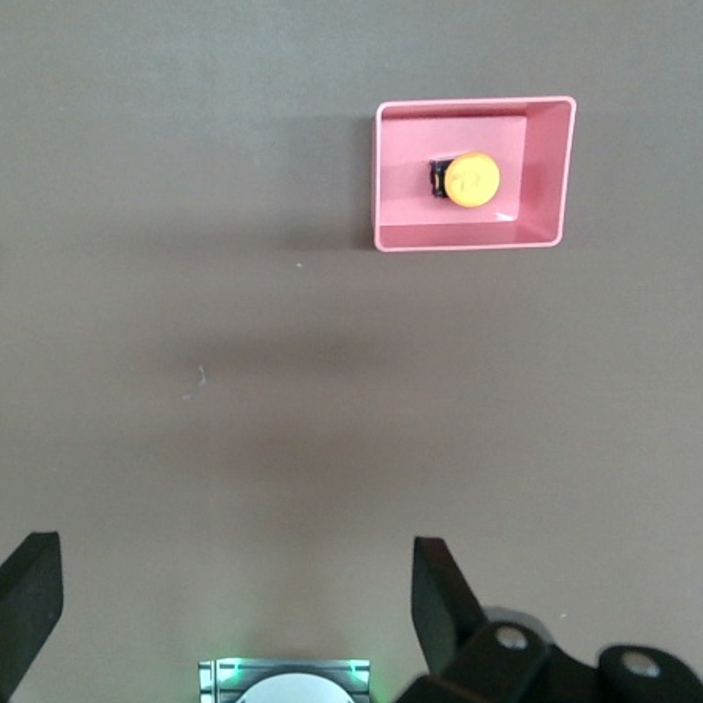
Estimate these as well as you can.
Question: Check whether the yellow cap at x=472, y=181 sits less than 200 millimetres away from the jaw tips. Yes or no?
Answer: No.

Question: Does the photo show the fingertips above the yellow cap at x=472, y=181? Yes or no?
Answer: No.

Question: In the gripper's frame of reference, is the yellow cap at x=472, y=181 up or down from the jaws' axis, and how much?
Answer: 138 millimetres up.

